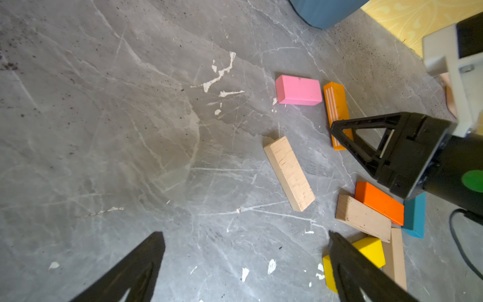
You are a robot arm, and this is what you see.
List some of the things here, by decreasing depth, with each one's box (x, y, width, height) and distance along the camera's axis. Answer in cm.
- orange block: [323, 82, 30, 68]; 22.6 cm
- natural wooden block: [382, 228, 25, 62]; 22.2 cm
- pink block: [275, 75, 47, 31]; 20.0 cm
- natural wooden block: [264, 136, 51, 76]; 18.1 cm

